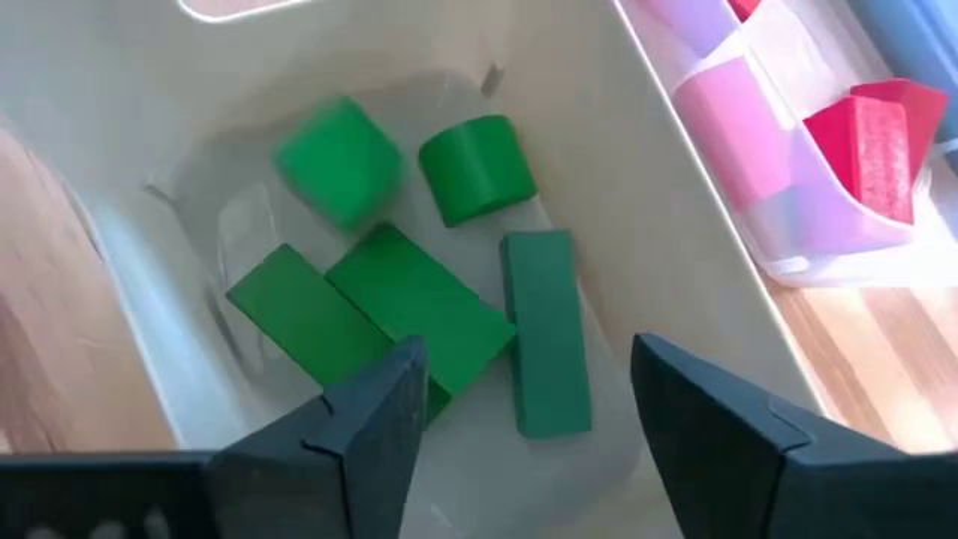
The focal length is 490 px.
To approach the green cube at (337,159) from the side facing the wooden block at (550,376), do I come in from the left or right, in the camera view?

right

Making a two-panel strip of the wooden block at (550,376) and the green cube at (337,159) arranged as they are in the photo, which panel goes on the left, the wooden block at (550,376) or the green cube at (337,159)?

the green cube

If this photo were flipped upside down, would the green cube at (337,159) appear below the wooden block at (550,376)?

yes

